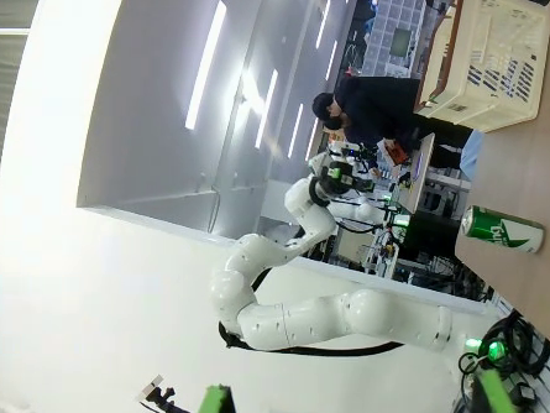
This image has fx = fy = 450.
Q: distance between the spot at <57, 189> and the spot at <59, 360>?
Options: 1.42m | 0.97m | 0.67m
Answer: 0.97m
what depth is the spot at <59, 360> at
Options: 1.40m | 2.22m | 3.54m | 0.88m
Answer: 2.22m
What is the depth value of the spot at <289, 369>?
Options: 0.59m | 1.86m | 1.04m
Answer: 1.86m
